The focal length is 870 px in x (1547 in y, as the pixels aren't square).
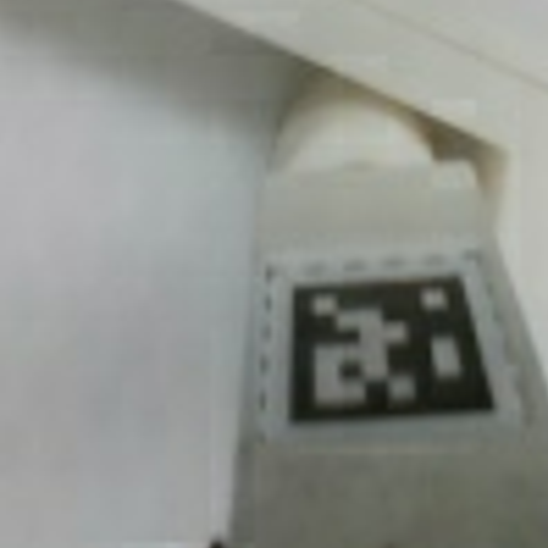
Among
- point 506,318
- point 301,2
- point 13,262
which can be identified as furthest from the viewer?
point 13,262

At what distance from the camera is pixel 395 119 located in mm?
135

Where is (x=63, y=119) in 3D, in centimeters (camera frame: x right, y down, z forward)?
(-3.7, -1.6, 16.0)

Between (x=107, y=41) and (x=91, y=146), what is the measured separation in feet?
0.037

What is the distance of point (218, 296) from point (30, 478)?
4.1 cm

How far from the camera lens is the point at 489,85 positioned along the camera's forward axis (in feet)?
0.422

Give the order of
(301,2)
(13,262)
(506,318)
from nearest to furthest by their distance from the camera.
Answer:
(506,318), (301,2), (13,262)

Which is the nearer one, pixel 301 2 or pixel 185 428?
pixel 301 2

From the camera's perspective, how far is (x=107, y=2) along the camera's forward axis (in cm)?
15.6

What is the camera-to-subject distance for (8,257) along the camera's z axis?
16.5cm

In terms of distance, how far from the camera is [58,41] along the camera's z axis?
15.8 cm

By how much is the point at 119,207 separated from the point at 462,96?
0.066 metres

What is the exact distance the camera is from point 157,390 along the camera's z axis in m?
0.168

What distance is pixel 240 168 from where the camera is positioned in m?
0.160

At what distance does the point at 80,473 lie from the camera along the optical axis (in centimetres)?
17.2

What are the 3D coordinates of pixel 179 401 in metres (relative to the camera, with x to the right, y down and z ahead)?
(-0.018, 0.013, 0.168)

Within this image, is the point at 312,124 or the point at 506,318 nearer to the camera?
the point at 506,318

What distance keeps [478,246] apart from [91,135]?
0.276 feet

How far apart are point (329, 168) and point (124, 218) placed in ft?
0.151

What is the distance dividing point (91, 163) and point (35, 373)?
26mm

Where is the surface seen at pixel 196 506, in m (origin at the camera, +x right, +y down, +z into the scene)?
(-0.015, 0.025, 0.172)

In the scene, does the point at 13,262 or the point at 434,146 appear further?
the point at 13,262

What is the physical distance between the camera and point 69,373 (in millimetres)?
169
